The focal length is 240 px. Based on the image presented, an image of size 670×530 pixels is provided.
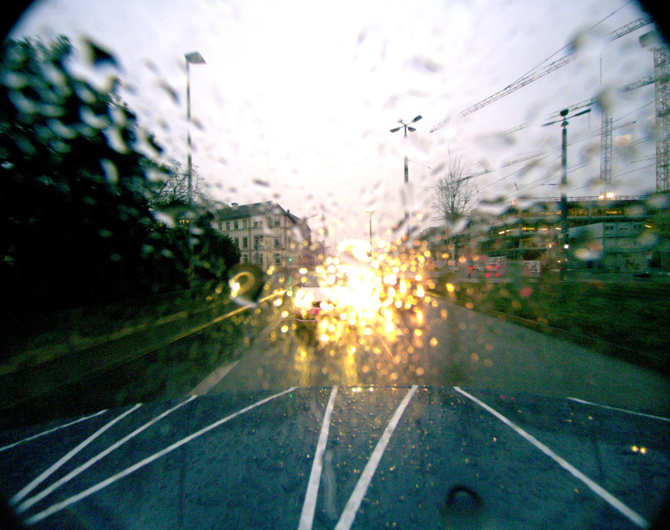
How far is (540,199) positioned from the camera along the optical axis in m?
56.5

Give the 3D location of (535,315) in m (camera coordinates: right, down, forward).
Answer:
(5.76, 1.37, 6.81)

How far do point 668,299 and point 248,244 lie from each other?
52.2 m

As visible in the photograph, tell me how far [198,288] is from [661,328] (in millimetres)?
13845

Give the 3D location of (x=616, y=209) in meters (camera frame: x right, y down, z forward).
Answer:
(75.29, -15.64, 63.22)

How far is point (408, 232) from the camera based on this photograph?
18116 millimetres

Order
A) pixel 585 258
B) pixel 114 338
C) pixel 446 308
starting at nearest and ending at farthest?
pixel 114 338
pixel 446 308
pixel 585 258

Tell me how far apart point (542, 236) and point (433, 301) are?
67482 mm

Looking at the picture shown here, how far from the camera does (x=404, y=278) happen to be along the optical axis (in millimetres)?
11443

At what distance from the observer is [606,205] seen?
5775 centimetres

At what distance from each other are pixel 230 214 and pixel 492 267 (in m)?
53.5

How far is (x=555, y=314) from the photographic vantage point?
21.8 ft

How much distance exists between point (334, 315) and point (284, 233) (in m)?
44.3

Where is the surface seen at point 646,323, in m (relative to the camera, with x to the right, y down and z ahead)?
(7.67, 1.38, 5.81)

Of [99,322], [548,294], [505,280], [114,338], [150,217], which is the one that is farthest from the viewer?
[505,280]

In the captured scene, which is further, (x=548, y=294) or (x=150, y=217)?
(x=548, y=294)

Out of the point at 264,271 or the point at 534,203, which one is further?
the point at 534,203

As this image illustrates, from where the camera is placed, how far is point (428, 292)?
1239cm

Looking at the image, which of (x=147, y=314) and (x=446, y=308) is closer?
(x=147, y=314)

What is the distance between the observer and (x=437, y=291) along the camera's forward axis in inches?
504

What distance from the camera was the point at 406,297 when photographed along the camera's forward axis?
37.2ft

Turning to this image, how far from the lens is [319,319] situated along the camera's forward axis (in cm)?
575

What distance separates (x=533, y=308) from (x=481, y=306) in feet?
5.33
